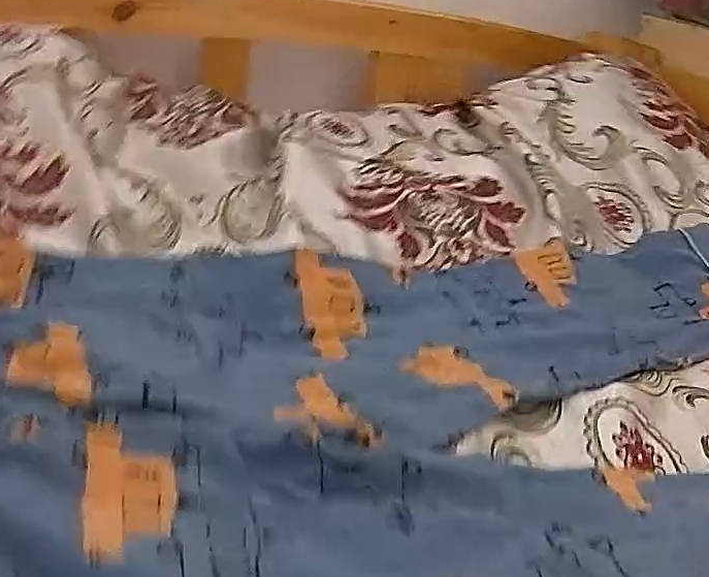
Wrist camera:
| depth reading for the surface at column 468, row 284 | 562 mm |
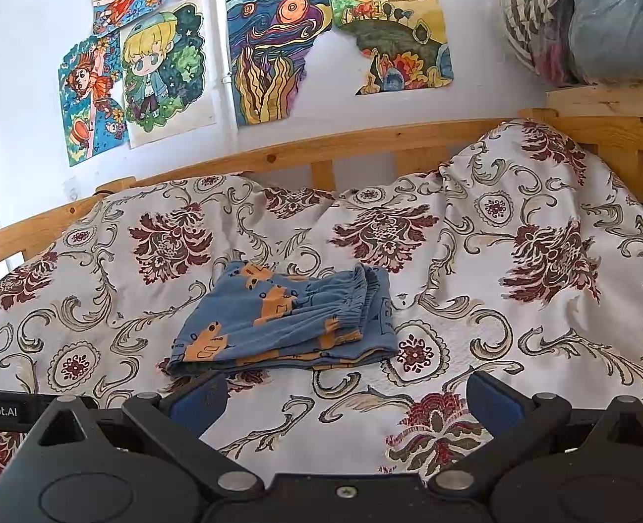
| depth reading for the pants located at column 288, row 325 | 354 mm |
